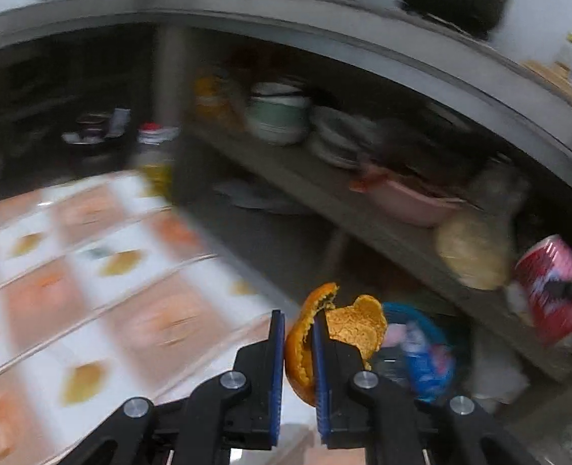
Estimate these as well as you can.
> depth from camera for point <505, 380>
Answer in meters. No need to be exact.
Roughly 0.58 meters.
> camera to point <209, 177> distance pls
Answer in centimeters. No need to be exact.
Roughly 118 centimeters.
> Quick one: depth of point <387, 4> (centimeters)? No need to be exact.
Roughly 71 centimeters.
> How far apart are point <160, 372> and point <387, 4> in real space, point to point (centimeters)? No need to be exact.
Roughly 102 centimeters.
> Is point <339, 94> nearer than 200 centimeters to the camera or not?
Yes.
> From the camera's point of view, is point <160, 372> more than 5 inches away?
Yes.
